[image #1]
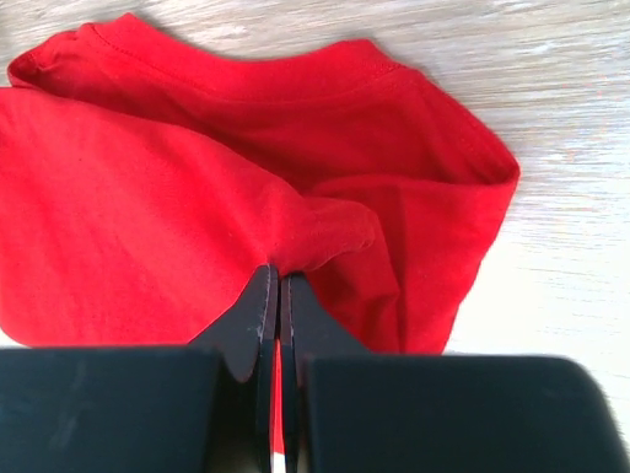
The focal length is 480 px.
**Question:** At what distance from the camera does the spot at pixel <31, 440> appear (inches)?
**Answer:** 1.2 in

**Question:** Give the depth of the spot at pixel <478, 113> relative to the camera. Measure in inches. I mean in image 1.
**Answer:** 7.7 in

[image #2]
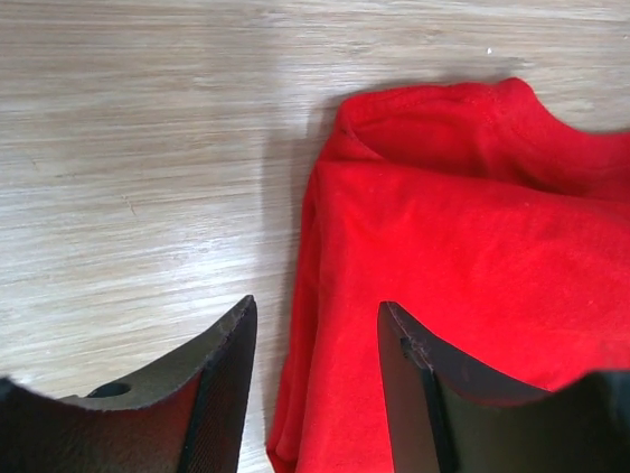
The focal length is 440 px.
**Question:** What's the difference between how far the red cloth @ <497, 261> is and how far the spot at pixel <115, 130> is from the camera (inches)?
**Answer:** 1.4 in

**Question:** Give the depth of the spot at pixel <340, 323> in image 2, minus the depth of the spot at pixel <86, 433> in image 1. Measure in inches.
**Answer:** 6.2 in

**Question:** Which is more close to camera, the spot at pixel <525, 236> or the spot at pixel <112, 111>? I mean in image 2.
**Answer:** the spot at pixel <112, 111>

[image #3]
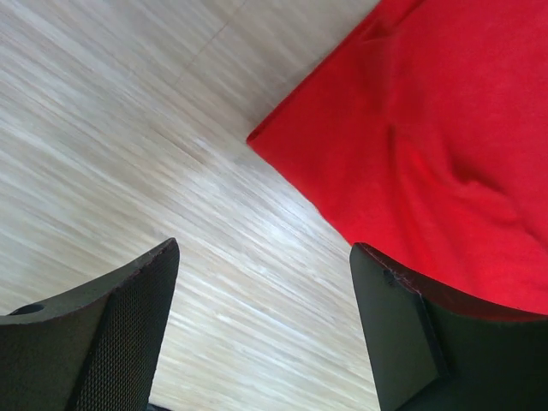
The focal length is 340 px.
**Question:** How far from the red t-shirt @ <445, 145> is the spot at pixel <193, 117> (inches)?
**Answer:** 5.6 in

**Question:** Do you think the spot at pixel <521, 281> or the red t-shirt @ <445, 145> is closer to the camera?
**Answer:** the red t-shirt @ <445, 145>

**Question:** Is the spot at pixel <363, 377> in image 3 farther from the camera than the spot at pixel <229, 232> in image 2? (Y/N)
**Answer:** Y

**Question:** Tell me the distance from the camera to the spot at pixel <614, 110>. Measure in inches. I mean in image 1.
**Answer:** 7.0 in

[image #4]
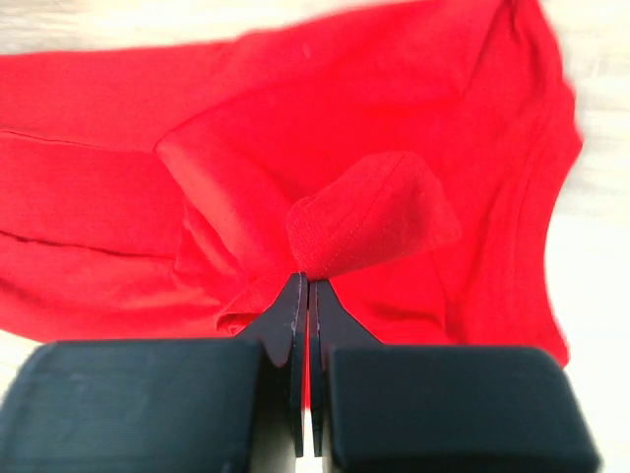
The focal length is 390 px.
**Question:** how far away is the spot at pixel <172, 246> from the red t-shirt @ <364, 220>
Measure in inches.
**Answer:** 8.4 in

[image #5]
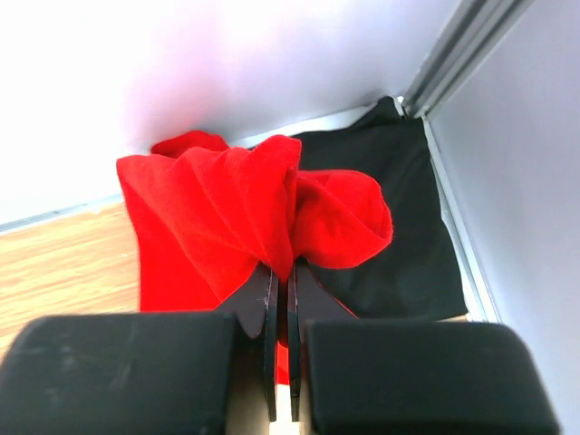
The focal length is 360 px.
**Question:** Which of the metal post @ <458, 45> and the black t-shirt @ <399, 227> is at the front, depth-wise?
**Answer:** the metal post

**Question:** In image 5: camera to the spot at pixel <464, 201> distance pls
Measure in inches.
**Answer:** 14.4 in

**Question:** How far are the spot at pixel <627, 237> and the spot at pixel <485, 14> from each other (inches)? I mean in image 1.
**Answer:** 4.0 in

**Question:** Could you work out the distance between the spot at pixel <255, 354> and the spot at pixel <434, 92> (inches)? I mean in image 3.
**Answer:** 8.8 in

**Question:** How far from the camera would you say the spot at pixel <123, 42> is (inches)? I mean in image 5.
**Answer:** 7.4 in

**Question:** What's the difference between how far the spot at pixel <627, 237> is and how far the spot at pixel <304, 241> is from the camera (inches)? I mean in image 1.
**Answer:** 1.5 in

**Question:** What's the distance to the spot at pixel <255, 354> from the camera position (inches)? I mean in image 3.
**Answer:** 10.5 in

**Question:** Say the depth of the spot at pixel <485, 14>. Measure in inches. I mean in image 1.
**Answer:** 7.2 in

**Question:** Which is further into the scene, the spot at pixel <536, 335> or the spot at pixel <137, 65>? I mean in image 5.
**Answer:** the spot at pixel <536, 335>

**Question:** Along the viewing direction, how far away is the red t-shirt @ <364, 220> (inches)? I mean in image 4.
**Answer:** 5.9 in

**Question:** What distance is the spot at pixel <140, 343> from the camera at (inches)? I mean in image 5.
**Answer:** 1.3 in

